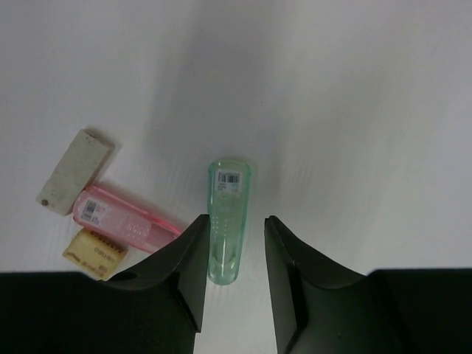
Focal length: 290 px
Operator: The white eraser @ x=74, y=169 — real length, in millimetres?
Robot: around 56 mm
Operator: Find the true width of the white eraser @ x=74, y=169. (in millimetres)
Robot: 23 mm wide.
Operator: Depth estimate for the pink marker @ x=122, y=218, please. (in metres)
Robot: 0.183 m or so.
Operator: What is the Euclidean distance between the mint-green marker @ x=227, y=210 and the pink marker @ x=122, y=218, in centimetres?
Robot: Around 6.7 cm.
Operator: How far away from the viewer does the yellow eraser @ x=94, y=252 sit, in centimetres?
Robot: About 18.7 cm from the camera.
